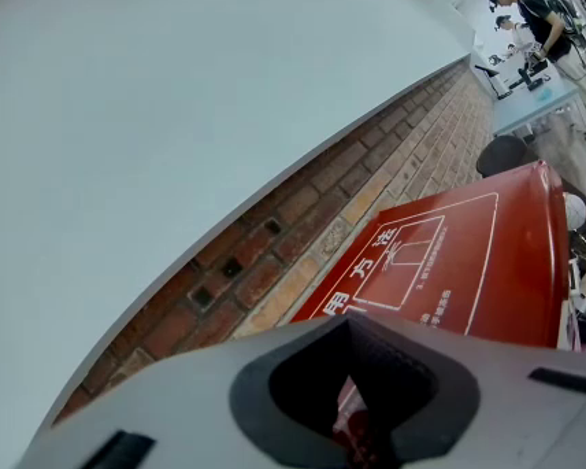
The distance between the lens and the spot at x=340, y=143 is 55 cm.
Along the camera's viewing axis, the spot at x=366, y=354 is 9 cm out.
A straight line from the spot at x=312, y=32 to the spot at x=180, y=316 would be 75 cm long.
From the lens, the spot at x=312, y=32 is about 42 cm away.
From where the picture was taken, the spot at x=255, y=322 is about 41 cm away.
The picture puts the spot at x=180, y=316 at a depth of 37 cm.
